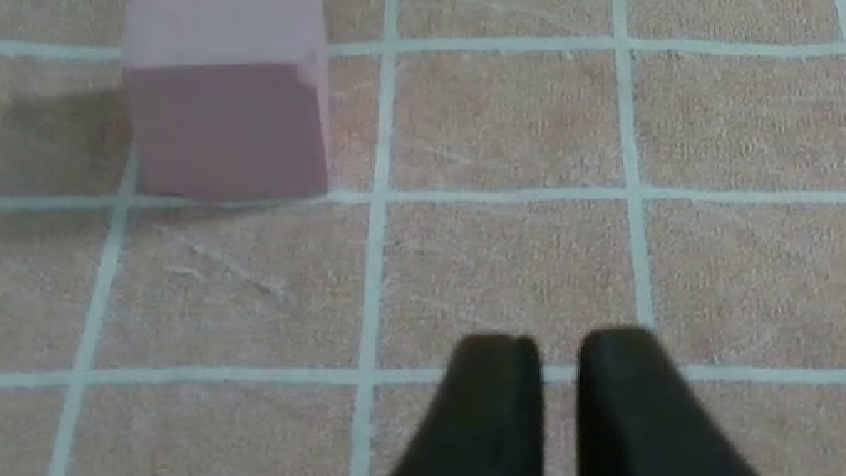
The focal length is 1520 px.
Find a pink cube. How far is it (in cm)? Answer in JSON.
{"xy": [226, 19], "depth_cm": 27.2}
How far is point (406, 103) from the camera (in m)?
0.31
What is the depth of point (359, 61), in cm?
31.5
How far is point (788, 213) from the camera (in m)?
0.28
